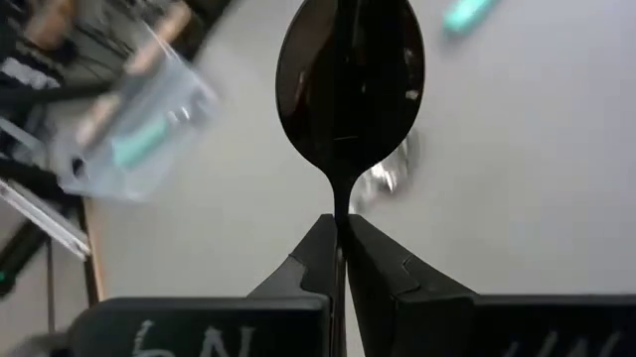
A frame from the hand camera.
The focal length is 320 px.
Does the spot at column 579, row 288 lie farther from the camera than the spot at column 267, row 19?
no
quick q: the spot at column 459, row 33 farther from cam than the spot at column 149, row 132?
no
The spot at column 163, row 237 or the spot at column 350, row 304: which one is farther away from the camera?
My answer is the spot at column 163, row 237.
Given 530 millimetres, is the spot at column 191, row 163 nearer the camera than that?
yes
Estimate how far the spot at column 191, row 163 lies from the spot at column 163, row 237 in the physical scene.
~91 millimetres
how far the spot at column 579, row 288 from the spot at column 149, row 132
The distance is about 461 millimetres.
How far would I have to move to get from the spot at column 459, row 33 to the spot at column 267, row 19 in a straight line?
~243 millimetres
